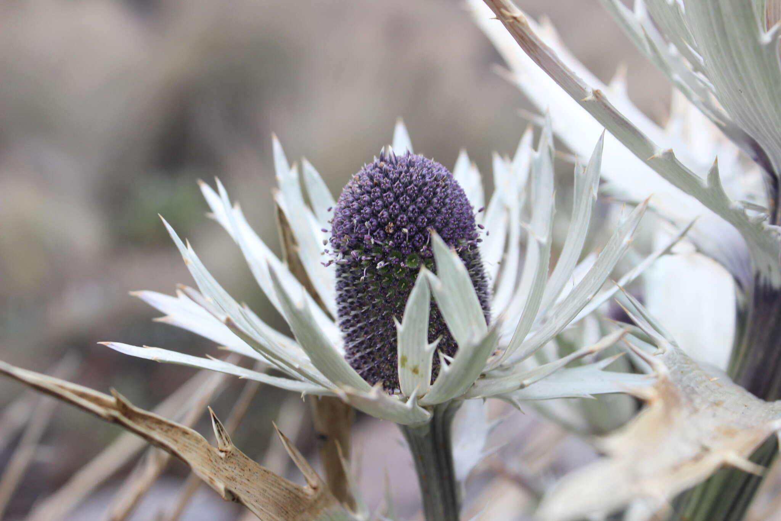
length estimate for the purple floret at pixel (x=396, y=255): 40 mm.
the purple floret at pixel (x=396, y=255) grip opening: 28 mm.
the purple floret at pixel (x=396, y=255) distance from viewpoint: 131 mm.
